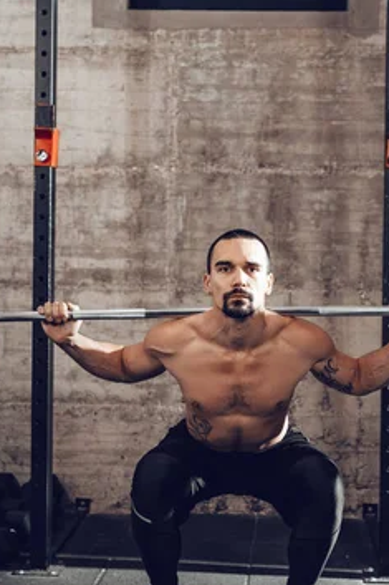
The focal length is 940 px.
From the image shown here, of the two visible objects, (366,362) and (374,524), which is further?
(374,524)

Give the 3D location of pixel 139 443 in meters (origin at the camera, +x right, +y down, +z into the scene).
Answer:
(-0.24, 0.66, 4.18)

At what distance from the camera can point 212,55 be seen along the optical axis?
13.4ft

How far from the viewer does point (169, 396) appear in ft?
13.7

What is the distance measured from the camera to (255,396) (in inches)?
116

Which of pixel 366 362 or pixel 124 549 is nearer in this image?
pixel 366 362

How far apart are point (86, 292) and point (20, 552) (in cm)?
117

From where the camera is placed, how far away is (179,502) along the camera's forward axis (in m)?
2.88

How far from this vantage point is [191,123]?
411 centimetres

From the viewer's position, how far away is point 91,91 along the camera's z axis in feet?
13.6

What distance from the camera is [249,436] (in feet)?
9.68

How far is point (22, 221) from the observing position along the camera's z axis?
13.7 feet

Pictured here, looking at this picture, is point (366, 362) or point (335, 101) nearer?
point (366, 362)

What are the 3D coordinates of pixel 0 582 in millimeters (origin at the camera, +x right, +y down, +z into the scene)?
(-654, 980, 3241)

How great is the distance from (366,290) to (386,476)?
109 centimetres

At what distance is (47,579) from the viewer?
329 cm

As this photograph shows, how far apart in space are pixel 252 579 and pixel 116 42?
2.30m

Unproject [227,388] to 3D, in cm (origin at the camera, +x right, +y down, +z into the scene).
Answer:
(10, 30, 293)

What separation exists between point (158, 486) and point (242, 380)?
0.41m

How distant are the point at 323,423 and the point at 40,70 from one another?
1917 millimetres

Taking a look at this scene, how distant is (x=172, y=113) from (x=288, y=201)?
63 cm
